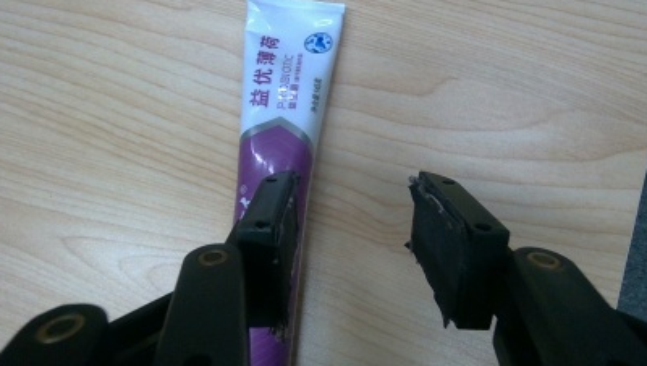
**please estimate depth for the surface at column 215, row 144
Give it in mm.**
169 mm, roughly.

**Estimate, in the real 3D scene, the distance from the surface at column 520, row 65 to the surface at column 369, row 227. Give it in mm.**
Close to 103 mm.

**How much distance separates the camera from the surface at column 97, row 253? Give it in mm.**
Its depth is about 165 mm.

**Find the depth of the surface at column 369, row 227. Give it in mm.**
Depth: 158 mm.

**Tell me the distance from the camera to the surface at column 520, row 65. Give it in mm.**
Approximately 164 mm.

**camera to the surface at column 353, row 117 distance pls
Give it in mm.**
Its depth is about 166 mm.

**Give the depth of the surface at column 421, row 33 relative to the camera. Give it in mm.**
Somewhere near 169 mm.

